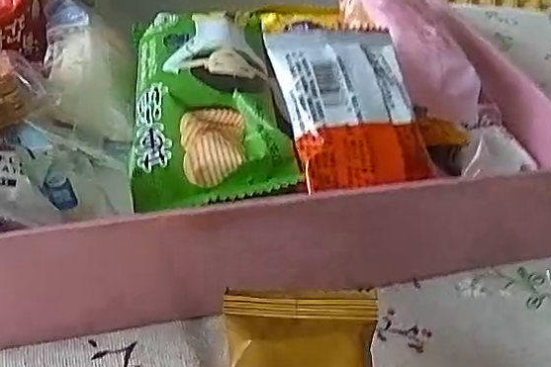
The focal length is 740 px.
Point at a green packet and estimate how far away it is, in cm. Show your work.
Pixel: (208, 136)
Edges: (135, 114), (272, 96)
Span in pixels = √((272 - 135)² + (114 - 96)²) = 138 px
Actual span ≈ 4.8 cm
Distance from the camera = focal length · actual span / span in pixels = 740 · 4.8 / 138 = 25.7 cm
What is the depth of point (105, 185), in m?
0.238
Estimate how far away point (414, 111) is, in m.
0.277
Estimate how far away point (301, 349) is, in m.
0.156
